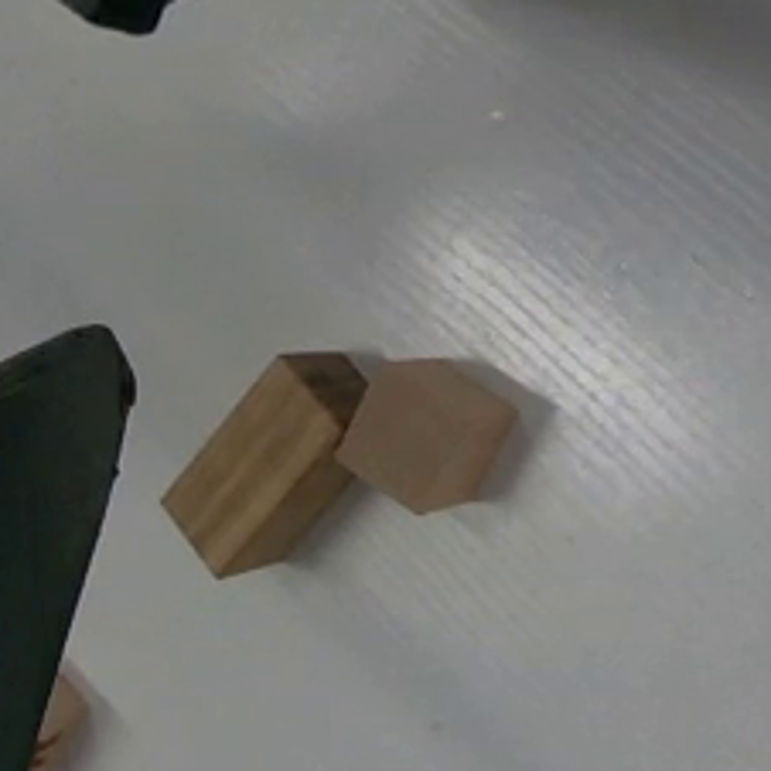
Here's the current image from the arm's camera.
Assess: is the block at [260, 486] narrow enough for a finger spread of 20 millimetres?
=> No.
Centring the block at [260, 486] horizontally in the frame: does it need to travel right or left?
=> Right.
